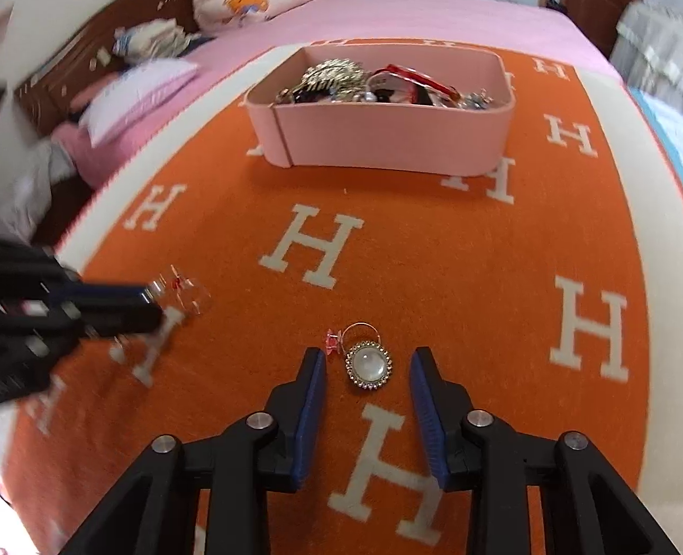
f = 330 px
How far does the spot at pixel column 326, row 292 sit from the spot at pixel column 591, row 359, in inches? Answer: 5.1 in
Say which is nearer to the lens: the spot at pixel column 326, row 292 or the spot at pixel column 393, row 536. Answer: the spot at pixel column 393, row 536
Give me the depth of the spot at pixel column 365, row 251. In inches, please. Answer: 6.4 in
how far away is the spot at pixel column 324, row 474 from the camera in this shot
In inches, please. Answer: 4.3 in
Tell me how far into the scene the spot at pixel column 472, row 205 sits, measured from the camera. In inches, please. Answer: 6.7 in
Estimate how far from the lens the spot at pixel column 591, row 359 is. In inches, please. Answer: 4.3 in
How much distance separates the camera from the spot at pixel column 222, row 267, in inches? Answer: 6.9 in
